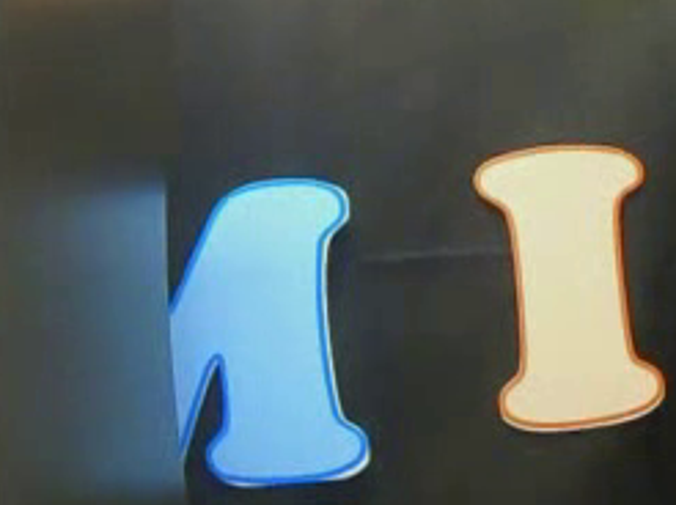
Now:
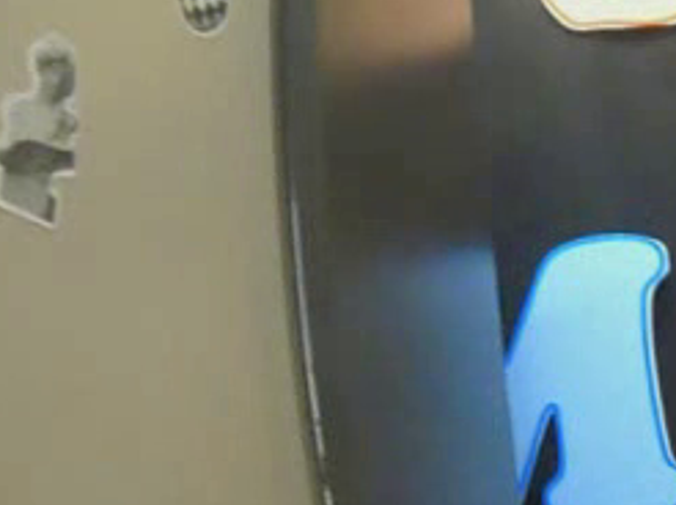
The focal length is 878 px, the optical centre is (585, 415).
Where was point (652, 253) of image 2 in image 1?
[333, 202]
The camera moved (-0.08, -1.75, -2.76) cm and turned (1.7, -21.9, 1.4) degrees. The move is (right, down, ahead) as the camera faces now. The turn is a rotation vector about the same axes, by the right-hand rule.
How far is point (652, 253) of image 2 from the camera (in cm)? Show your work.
Same point in image 1: (333, 202)
Lens distortion: too large to triangulate
Depth ≈ 80.2 cm
